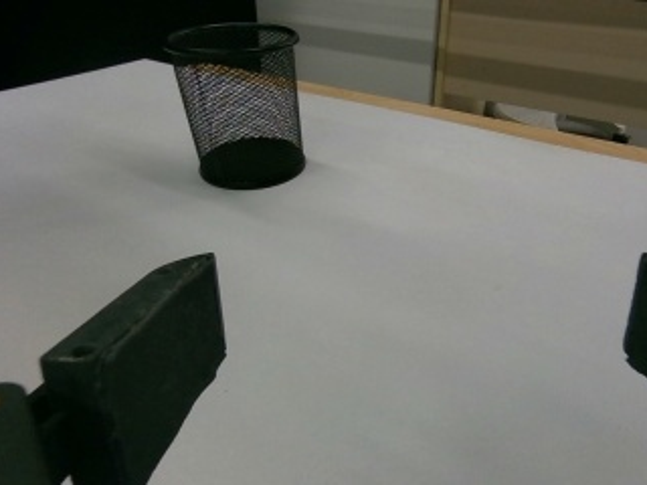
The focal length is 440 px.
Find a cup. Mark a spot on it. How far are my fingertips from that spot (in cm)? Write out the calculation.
Where the fingertips would meet: pixel (418, 267), depth: about 11.2 cm
Cup: pixel (239, 104), depth: about 29.0 cm
Forward = object depth - fingertip depth = 29.0 - 11.2 = 17.8 cm
Right of the fingertips: about -10.4 cm
Down from the fingertips: about -9.8 cm
Total distance = sqrt(forward^2 + right^2 + down^2) = sqrt(17.8^2 + (-10.4)^2 + (-9.8)^2) = 22.8 cm
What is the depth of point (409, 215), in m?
0.299
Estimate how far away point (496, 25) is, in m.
1.329
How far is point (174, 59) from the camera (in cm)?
27.9
